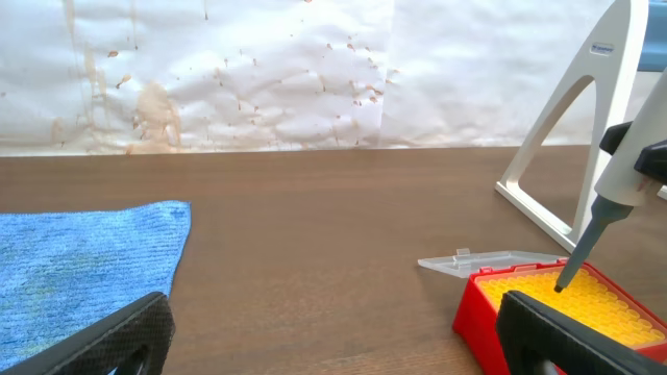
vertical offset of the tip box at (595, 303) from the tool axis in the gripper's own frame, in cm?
The gripper should go 12.4 cm down.
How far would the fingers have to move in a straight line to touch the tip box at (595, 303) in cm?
27.5 cm.
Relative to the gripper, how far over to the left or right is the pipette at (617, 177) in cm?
I'd say 17.6 cm to the right.
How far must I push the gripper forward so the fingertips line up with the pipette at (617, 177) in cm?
About 13.5 cm along the axis.
